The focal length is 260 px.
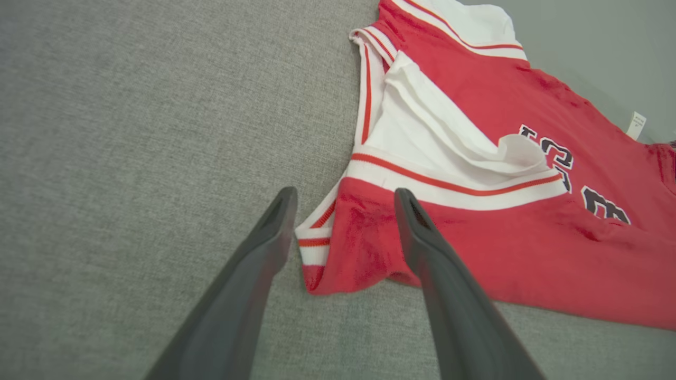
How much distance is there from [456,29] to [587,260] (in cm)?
21.7

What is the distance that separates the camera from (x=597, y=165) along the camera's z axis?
0.24 metres

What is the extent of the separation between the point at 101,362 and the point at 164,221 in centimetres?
5.3

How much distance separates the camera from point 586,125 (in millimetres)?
277

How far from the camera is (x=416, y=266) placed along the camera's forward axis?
8.0 centimetres

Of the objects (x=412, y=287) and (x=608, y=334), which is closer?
(x=412, y=287)

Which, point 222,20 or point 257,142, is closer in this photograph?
point 257,142

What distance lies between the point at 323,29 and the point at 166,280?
17.4 centimetres

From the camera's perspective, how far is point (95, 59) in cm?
11.5

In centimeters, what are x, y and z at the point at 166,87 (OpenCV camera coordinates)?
(-8.4, -4.6, 12.3)

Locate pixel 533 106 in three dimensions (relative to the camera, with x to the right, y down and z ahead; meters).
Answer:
(0.182, -0.069, 0.235)

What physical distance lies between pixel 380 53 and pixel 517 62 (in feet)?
0.51

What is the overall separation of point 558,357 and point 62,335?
0.851 ft

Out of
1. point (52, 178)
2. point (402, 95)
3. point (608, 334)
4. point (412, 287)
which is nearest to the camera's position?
point (52, 178)

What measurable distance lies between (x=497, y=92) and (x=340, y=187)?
0.19 m

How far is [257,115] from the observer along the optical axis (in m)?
0.13

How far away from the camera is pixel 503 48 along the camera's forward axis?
23.9cm

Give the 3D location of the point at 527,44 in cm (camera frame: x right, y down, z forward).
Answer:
(24.7, -17.8, 32.5)

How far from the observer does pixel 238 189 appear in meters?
0.12

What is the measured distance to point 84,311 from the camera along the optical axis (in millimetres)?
87

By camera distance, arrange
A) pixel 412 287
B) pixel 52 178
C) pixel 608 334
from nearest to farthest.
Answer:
1. pixel 52 178
2. pixel 412 287
3. pixel 608 334

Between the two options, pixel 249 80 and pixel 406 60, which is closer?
pixel 249 80

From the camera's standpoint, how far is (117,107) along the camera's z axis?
0.367 ft
